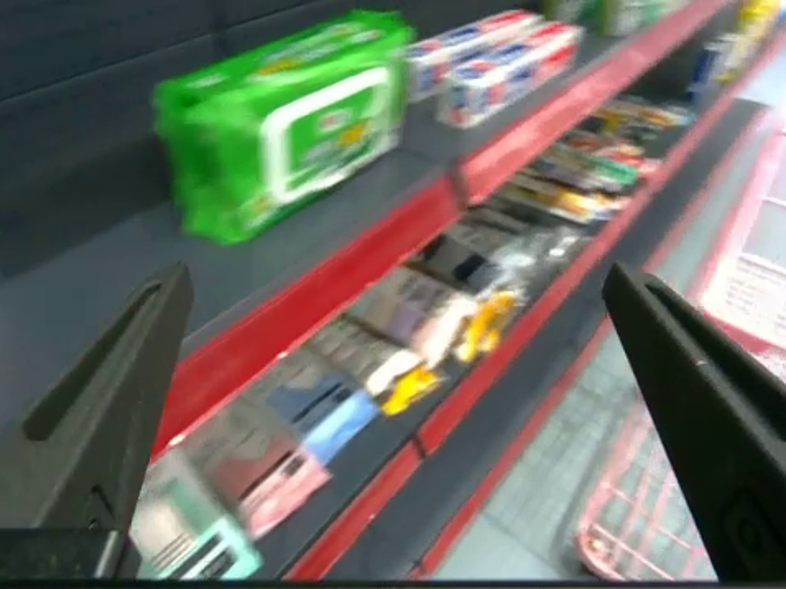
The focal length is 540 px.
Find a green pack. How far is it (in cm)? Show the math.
Location: (283, 117)
Opposite edges: (267, 45), (321, 190)
Span in pixels = √((321 - 267)² + (190 - 45)²) = 155 px
True span ≈ 10.7 cm
Depth = focal length · true span / span in pixels = 540 · 10.7 / 155 = 37.3 cm
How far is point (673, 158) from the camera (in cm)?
125.0
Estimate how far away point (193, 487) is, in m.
0.613
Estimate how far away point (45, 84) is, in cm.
50.4
